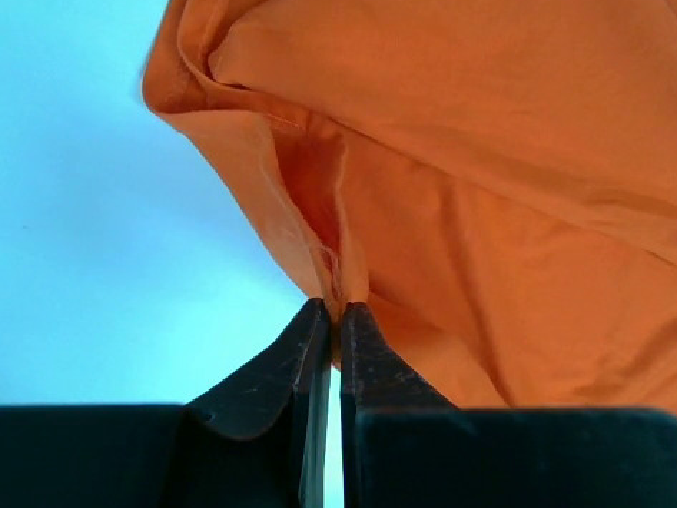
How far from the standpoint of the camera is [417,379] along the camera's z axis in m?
0.089

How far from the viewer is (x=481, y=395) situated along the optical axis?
29.5cm

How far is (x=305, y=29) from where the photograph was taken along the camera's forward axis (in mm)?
213

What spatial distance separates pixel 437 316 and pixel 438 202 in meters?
0.067

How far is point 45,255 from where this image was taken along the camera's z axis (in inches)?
11.04

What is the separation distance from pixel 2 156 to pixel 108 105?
57 mm

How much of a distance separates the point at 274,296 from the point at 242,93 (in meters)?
0.108

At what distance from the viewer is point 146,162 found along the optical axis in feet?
0.843

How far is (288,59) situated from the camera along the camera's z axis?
22.0 cm

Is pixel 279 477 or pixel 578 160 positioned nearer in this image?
pixel 279 477

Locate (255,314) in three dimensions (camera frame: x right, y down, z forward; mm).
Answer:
(-43, 31, 297)

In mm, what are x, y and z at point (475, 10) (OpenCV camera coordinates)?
(54, -95, 216)

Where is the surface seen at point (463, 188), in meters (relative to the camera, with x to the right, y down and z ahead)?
(0.058, -0.031, 0.260)

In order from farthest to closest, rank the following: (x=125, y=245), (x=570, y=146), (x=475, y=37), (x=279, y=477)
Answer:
(x=125, y=245)
(x=570, y=146)
(x=475, y=37)
(x=279, y=477)

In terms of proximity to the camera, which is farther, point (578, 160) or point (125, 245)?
point (125, 245)

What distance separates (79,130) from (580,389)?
0.300 meters

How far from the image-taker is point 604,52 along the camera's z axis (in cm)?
22.5

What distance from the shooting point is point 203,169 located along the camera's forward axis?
258 mm

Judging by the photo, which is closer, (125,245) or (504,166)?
(504,166)

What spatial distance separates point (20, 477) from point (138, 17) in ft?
0.759

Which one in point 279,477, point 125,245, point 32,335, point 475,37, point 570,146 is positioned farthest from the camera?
point 32,335

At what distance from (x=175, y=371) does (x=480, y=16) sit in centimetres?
23.8

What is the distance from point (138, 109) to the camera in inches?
9.64
